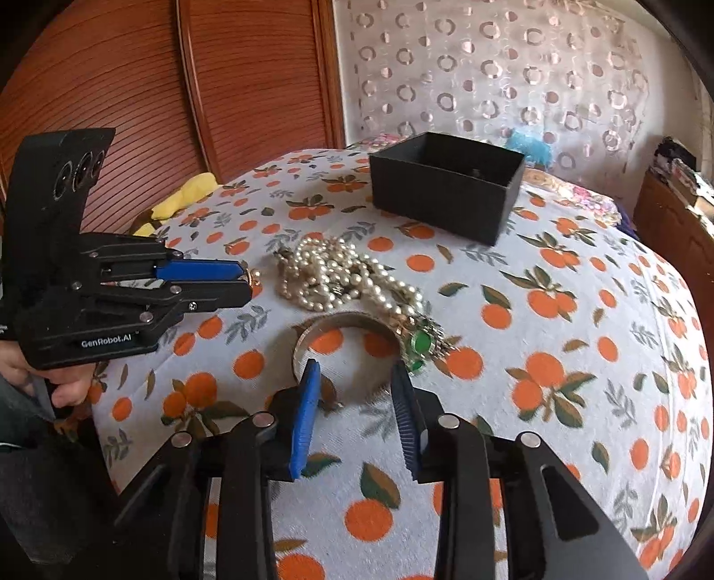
Need the farther of the green-stoned pendant near (420, 346) and pixel (517, 427) from the camera. Use a full sentence. In this photo, of the green-stoned pendant near (420, 346) and pixel (517, 427), the more distant one is the green-stoned pendant near (420, 346).
What's farther from the viewpoint: pixel (279, 519) or pixel (232, 96)? Use a full sentence. Of pixel (279, 519) and pixel (232, 96), the more distant from the viewpoint is pixel (232, 96).
how far away is pixel (363, 242) from the camera in this shot
Use a full sentence. Pixel (363, 242) appears at a camera distance of 22.8 centimeters.
Find which of pixel (296, 131) and pixel (341, 154) lies farther from the camera. Use a full sentence. Between pixel (296, 131) and pixel (341, 154), the one lying at greater depth is pixel (296, 131).
Tell me how far into the scene pixel (470, 118) sits, measured from the camera. Use a full sentence. From the viewpoint of this photo, pixel (470, 118) is 154.2 centimeters away.
